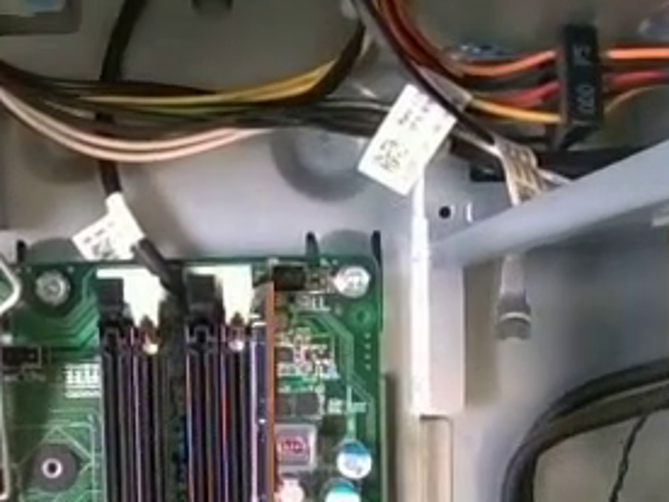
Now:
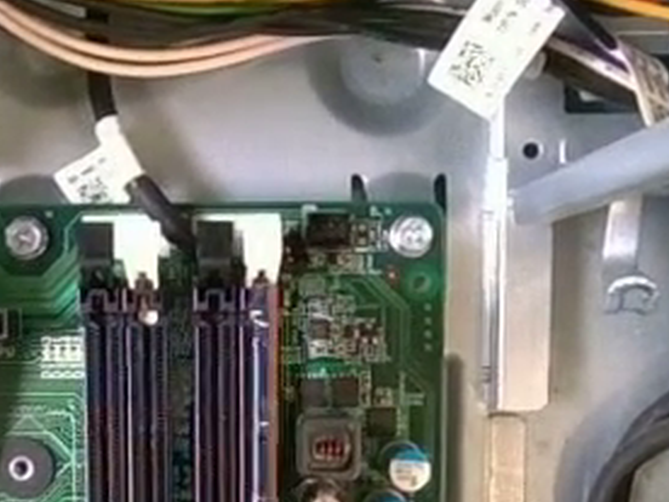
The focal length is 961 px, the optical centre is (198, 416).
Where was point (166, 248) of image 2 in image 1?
[163, 294]
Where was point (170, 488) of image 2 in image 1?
[170, 481]
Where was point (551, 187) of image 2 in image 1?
[458, 244]
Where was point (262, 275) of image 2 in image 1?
[238, 314]
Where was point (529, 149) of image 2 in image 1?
[443, 211]
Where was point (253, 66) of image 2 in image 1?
[226, 149]
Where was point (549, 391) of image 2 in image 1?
[465, 398]
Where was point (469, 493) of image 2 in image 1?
[407, 479]
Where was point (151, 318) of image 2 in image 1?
[152, 349]
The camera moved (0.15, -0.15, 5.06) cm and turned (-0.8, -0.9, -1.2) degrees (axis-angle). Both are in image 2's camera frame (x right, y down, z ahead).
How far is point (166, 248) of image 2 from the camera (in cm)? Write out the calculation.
Same point in image 1: (163, 294)
Lens distortion: small
Corrected for the turn = (163, 294) rotated by (0.8, 0.9, 1.2) degrees = (181, 280)
Parallax in y = 280 - 248 = 32 px
Pixels from centre = 280 - 416 = -136 px
Depth = (focal length × move down - pixels from centre × move ahead) / parallax = (961 × (-0.15) - (-136) × 5.06) / 32 = (-144.15 - (-688.16)) / 32 = 544.01 / 32 = 17.0 cm
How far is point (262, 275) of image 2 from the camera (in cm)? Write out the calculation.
Same point in image 1: (238, 314)
Lens distortion: small
Corrected for the turn = (238, 314) rotated by (0.8, 0.9, 1.2) degrees = (255, 301)
Parallax in y = 301 - 275 = 26 px
Pixels from centre = 301 - 416 = -115 px
Depth = (focal length × move down - pixels from centre × move ahead) / parallax = (961 × (-0.15) - (-115) × 5.06) / 26 = (-144.15 - (-581.9)) / 26 = 437.75 / 26 = 16.8 cm
